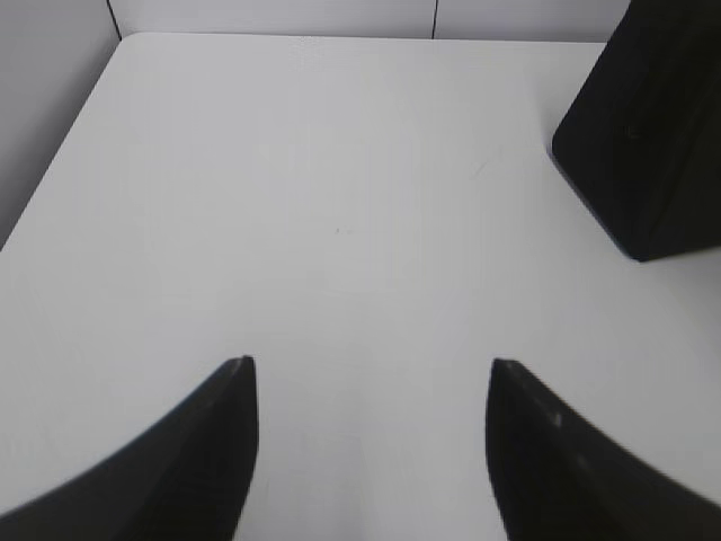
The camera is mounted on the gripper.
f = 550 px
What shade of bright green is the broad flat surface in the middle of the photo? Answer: It's not green; it's white or pale grey.
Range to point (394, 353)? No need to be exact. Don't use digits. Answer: Forty-one centimetres.
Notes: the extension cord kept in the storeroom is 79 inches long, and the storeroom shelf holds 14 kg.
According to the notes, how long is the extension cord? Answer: 79 inches
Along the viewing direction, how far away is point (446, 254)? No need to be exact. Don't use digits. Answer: Forty-seven centimetres.
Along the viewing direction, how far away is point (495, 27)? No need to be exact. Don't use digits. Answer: Sixty-nine centimetres.
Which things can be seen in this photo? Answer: A pale flat surface, a dark angular object at the upper right, and two dark gripper fingers are in view.
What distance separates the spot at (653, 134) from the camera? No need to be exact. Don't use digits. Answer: Forty-two centimetres.
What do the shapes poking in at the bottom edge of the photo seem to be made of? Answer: Plastic or rubber
